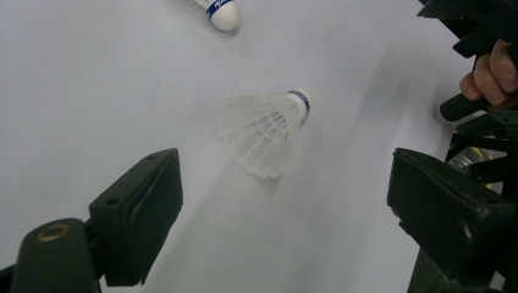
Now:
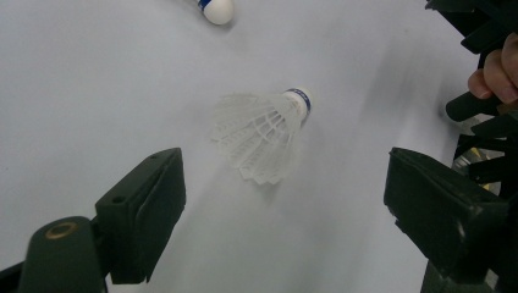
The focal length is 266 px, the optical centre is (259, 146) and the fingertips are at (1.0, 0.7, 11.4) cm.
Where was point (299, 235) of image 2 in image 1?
[299, 226]
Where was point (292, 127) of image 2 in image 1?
[292, 126]
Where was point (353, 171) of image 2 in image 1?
[351, 168]
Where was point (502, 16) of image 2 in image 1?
[489, 23]
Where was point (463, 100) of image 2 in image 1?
[456, 101]
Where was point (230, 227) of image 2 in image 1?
[234, 218]
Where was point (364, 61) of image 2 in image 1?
[362, 64]
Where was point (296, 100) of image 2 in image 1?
[296, 101]
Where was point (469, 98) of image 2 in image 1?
[462, 99]
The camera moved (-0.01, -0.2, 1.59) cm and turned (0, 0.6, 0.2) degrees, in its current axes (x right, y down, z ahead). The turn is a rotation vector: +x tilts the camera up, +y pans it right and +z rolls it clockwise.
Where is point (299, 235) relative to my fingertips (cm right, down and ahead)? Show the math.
Match in image 1: (299, 226)
Lens distortion: small
With the camera's turn undone = (299, 226) rotated by (0, -0.6, -0.2) degrees = (296, 226)
Parallax in y = 226 - 235 = -9 px, too small to triangulate
Depth by eye: about 18.7 cm
Right of the camera = (x - centre x) * depth / focal length = (299 - 259) * 18.7 / 266 = 2.8 cm
Down from the camera = (y - centre y) * depth / focal length = (235 - 146) * 18.7 / 266 = 6.3 cm
From the fingertips = (right, down, depth) - fingertips = (2.8, 6.3, 18.7) - (1.0, 0.7, 11.4) = (1.8, 5.6, 7.3) cm
Between the fingers? no
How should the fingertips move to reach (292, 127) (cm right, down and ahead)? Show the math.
Match in image 1: (292, 126)
Lens distortion: small
With the camera's turn undone = (292, 126) rotated by (0, -0.6, -0.2) degrees = (289, 126)
Parallax in x = 289 - 292 = -3 px, too small to triangulate
Depth by eye: about 19.2 cm
Right of the camera = (x - centre x) * depth / focal length = (292 - 259) * 19.2 / 266 = 2.4 cm
Down from the camera = (y - centre y) * depth / focal length = (127 - 146) * 19.2 / 266 = -1.4 cm
From the fingertips = (right, down, depth) - fingertips = (2.4, -1.4, 19.2) - (1.0, 0.7, 11.4) = (1.4, -2.1, 7.8) cm
Between the fingers? no
